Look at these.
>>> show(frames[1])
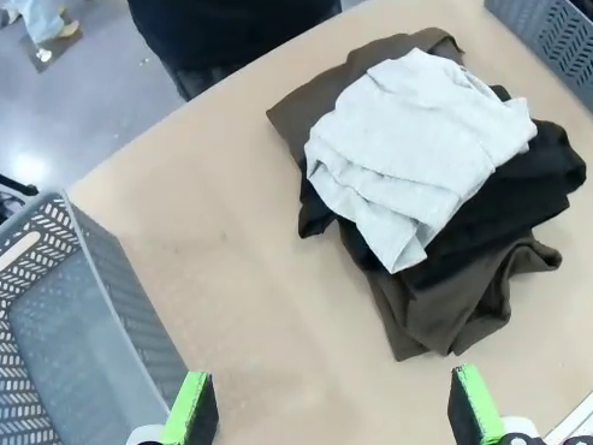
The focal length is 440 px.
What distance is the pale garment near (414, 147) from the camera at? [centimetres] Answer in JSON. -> {"value_cm": 37.0}
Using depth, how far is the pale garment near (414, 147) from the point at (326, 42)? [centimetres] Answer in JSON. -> {"value_cm": 27.4}
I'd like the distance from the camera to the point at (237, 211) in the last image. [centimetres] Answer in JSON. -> {"value_cm": 50.6}
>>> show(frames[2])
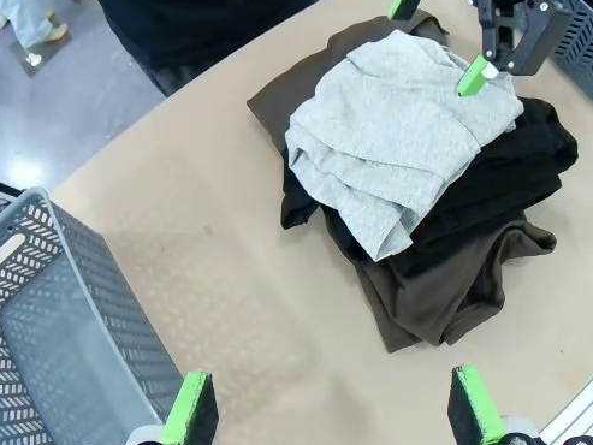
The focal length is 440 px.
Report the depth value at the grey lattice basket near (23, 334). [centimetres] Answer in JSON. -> {"value_cm": 47.5}
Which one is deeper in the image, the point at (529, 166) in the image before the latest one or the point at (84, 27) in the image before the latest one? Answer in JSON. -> {"value": "point at (84, 27) in the image before the latest one"}
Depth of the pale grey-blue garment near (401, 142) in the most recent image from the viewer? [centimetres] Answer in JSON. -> {"value_cm": 35.4}
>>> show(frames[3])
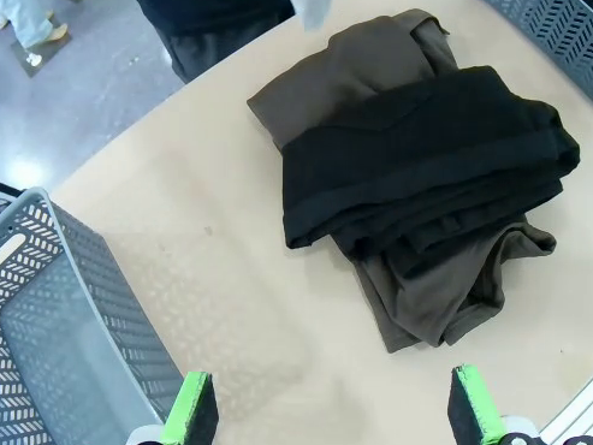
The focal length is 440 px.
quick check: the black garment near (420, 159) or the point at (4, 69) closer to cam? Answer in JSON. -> {"value": "black garment near (420, 159)"}
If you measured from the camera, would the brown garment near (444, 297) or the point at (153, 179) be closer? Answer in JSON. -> {"value": "brown garment near (444, 297)"}
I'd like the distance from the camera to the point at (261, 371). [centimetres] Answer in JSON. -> {"value_cm": 43.9}
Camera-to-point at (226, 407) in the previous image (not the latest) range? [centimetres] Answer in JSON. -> {"value_cm": 43.2}
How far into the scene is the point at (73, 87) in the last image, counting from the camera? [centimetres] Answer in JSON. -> {"value_cm": 169.8}
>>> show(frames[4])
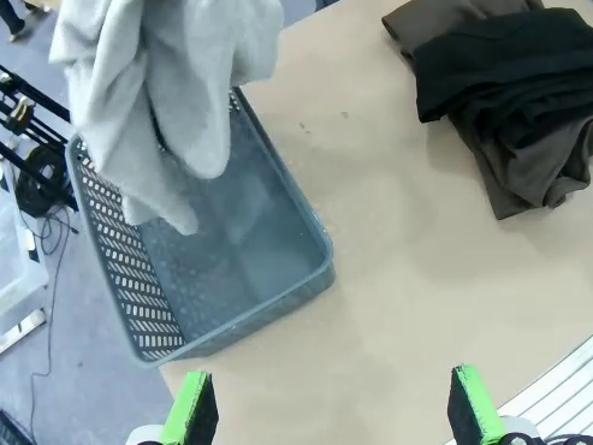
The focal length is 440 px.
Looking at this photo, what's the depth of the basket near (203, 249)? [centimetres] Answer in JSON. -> {"value_cm": 54.4}
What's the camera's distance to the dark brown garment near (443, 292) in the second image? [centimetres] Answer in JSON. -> {"value_cm": 37.7}
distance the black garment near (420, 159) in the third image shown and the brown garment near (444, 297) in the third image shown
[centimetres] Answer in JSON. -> {"value_cm": 12.8}
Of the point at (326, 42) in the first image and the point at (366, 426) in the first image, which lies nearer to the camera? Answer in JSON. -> {"value": "point at (366, 426) in the first image"}
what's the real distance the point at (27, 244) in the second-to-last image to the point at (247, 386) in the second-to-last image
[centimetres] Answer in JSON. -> {"value_cm": 30.2}
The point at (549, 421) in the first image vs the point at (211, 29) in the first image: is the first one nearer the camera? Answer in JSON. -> {"value": true}
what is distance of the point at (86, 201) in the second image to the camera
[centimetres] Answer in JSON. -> {"value_cm": 52.1}
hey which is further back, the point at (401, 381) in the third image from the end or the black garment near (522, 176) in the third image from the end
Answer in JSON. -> {"value": "point at (401, 381) in the third image from the end"}
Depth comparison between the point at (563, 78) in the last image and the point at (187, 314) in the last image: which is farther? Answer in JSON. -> {"value": "point at (187, 314) in the last image"}
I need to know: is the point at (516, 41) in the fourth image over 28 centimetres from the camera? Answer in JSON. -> {"value": true}
